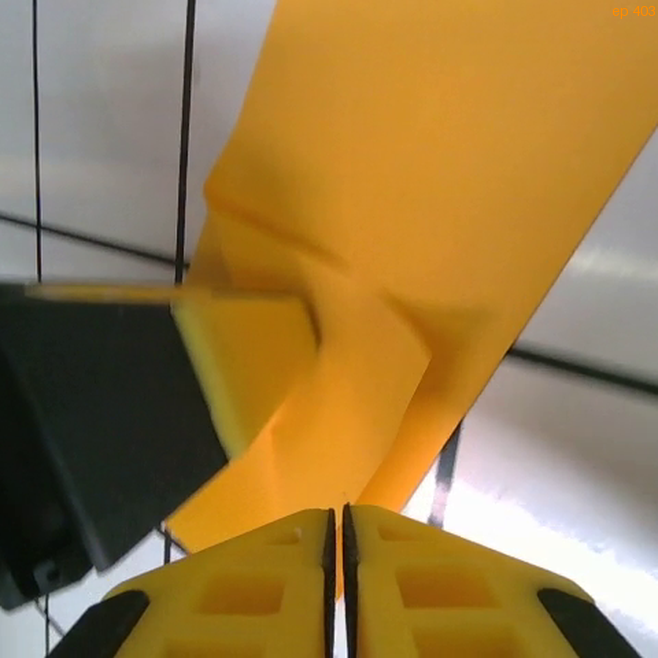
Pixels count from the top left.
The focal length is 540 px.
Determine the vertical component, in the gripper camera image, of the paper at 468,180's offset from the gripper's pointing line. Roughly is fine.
Approximately 52 millimeters up.
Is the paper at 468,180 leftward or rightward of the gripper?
Right, I think.
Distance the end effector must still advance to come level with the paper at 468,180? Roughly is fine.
Roughly 44 millimeters.
